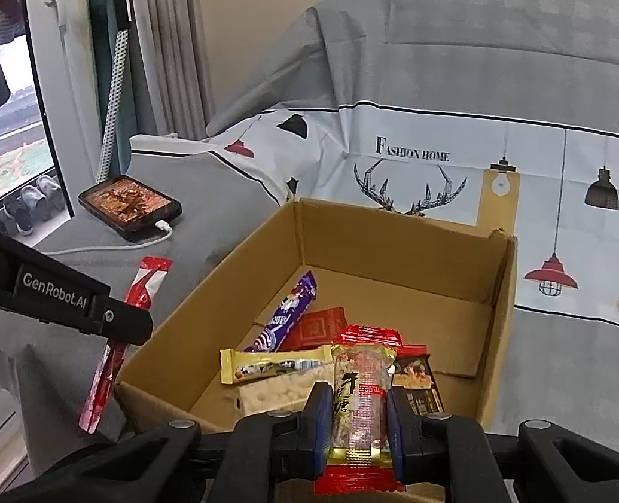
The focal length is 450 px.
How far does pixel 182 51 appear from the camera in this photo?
104.6 centimetres

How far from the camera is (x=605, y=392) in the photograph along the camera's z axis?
40.5 centimetres

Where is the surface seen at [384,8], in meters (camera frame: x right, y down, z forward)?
(0.123, -0.444, 0.718)

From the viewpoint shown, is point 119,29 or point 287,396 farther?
point 119,29

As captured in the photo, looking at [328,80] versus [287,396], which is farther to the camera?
[328,80]

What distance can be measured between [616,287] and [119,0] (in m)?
1.024

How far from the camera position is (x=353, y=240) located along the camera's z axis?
1.878ft

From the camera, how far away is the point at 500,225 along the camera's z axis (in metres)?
0.646

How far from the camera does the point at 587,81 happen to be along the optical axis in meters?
0.583

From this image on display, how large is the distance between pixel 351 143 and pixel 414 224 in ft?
0.962

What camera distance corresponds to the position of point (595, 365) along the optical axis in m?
0.441

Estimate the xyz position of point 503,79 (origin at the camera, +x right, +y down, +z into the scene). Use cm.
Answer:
(30.9, -29.0, 64.8)

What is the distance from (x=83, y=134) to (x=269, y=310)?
91.6 centimetres

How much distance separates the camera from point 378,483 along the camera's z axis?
109mm

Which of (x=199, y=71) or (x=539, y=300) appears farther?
(x=199, y=71)

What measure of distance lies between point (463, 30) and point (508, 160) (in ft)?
0.790

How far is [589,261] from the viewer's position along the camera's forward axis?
1.858ft

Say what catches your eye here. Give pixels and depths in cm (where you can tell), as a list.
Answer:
- clear snack pack (362, 398)
- red stick packet (104, 386): 20.8 cm
